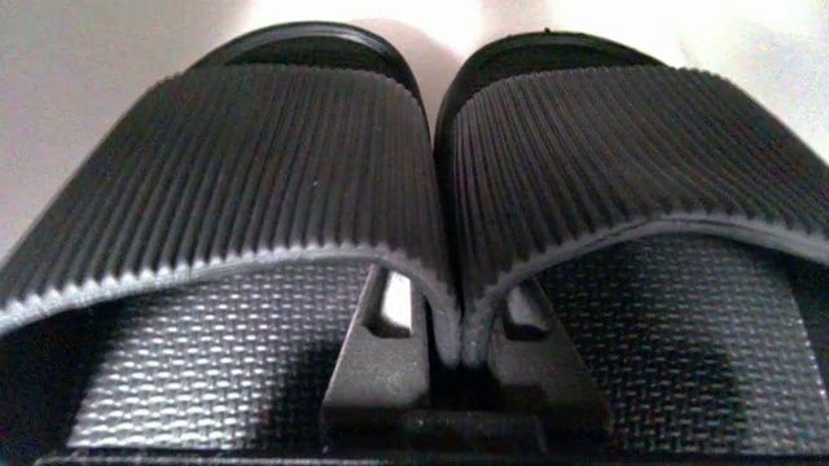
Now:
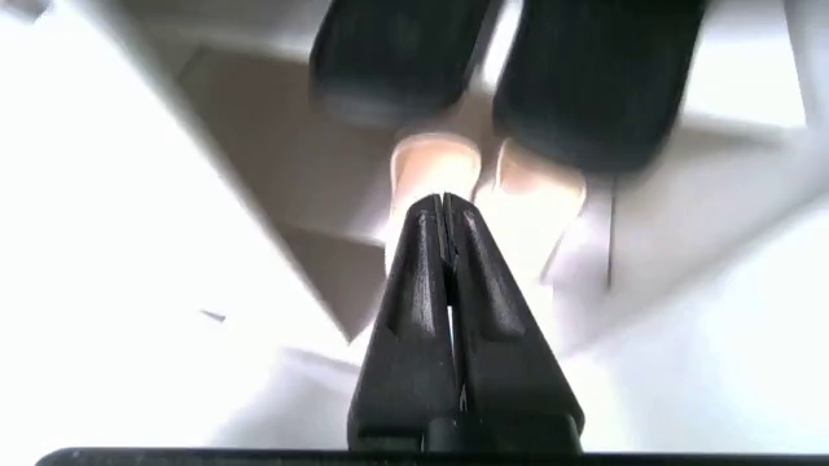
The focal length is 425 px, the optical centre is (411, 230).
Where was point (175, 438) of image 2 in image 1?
out of view
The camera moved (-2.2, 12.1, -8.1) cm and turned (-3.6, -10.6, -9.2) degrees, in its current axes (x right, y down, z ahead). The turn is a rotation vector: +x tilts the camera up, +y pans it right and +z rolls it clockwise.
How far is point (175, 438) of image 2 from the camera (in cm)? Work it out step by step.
Same point in image 1: out of view, so can't triangulate
Depth by eye ≈ 67.8 cm
